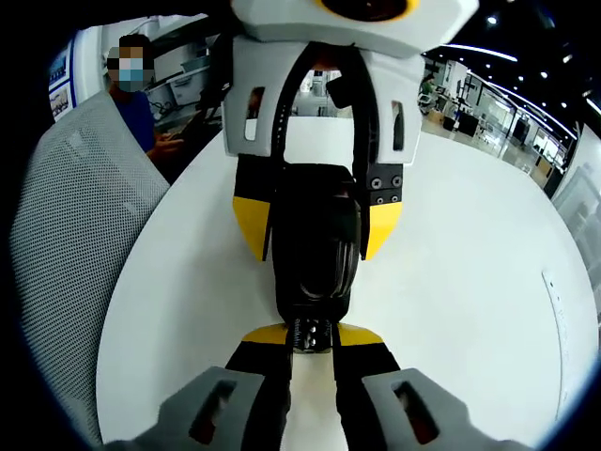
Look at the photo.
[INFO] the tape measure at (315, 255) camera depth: 0.093 m
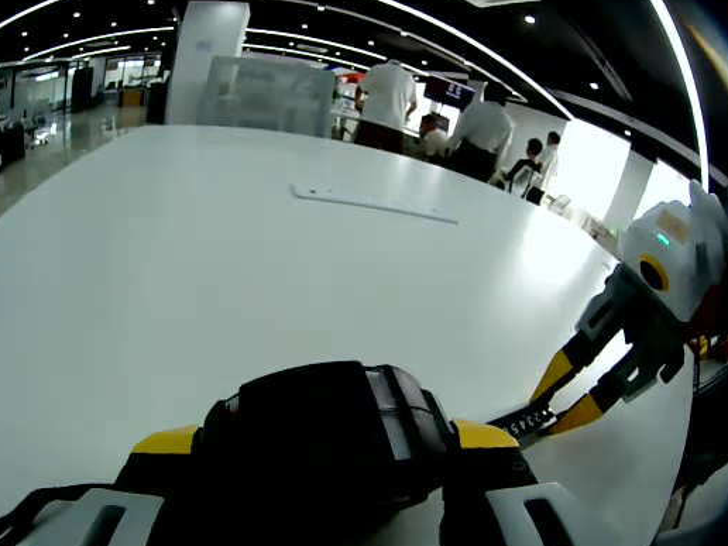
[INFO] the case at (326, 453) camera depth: 0.064 m
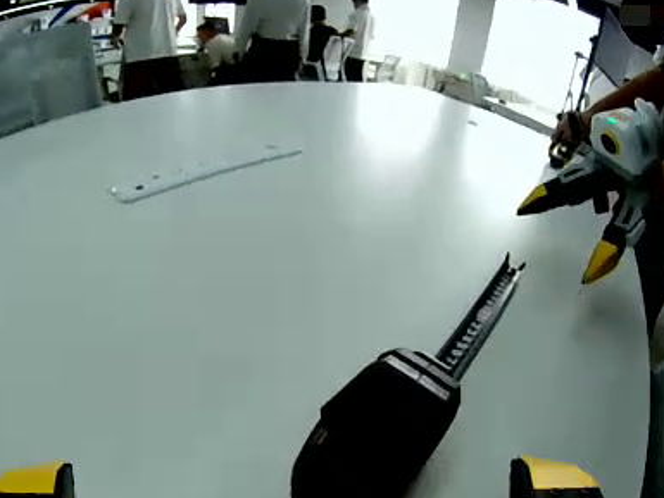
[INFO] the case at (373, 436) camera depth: 0.123 m
